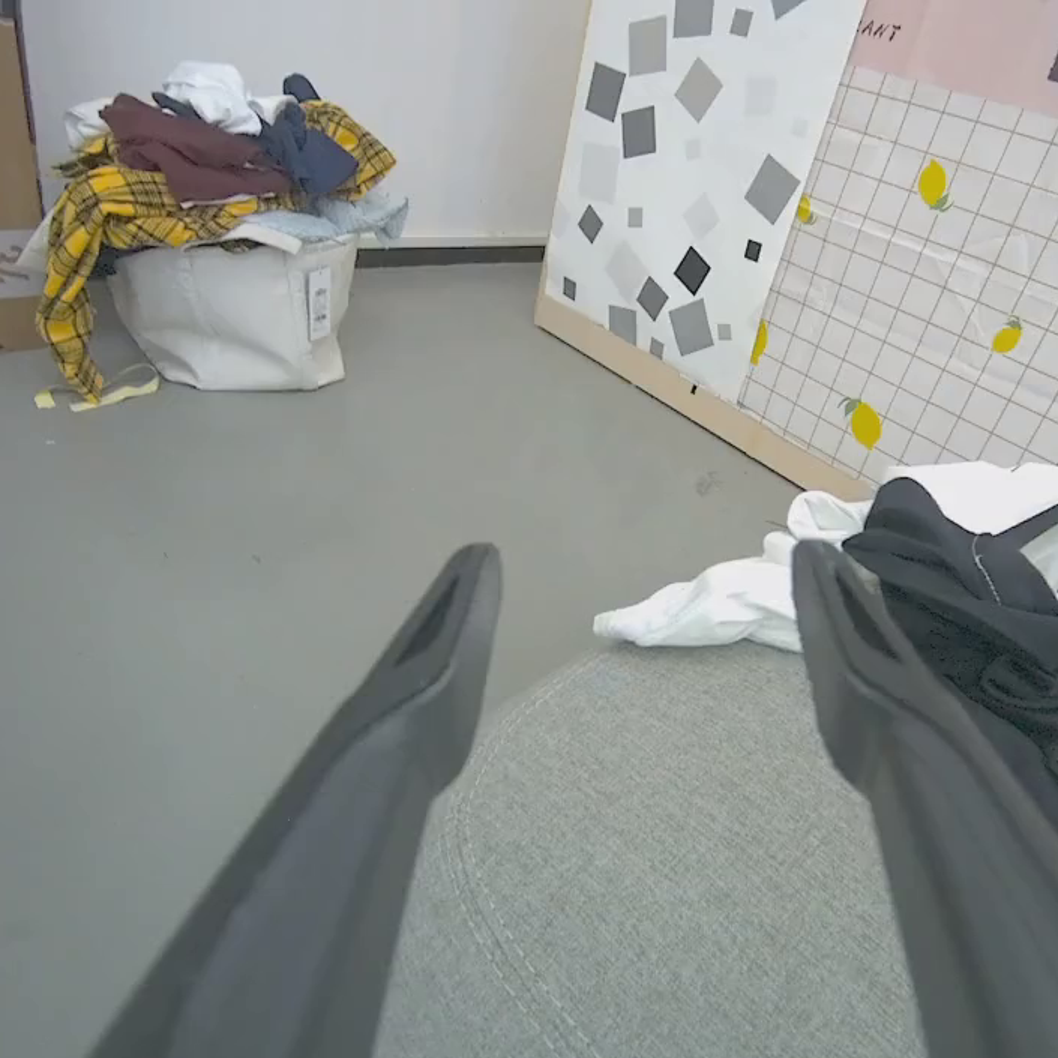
Determine the length of the white bag. Report lengths in cm.

Approx. 32.9 cm

How much is the width of the garment seen at 215,167 in cm?

Approx. 10.4 cm

